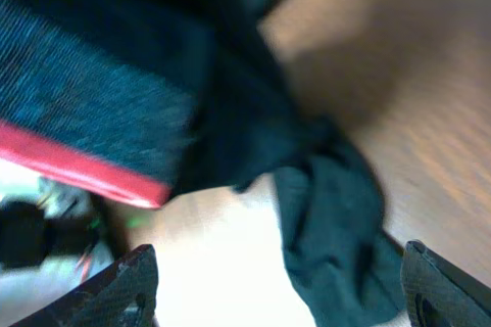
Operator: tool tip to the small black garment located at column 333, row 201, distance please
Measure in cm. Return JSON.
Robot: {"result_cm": 27}
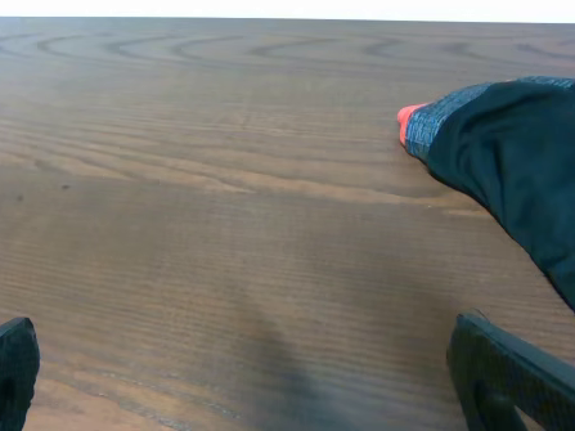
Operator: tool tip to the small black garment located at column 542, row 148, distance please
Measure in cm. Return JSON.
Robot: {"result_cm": 29}
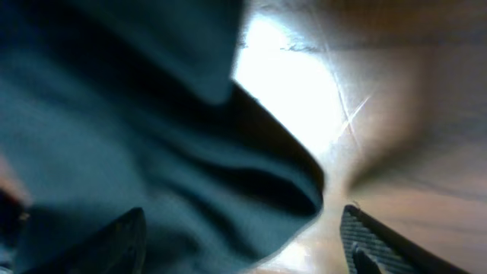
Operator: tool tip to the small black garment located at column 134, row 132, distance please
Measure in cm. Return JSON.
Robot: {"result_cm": 5}
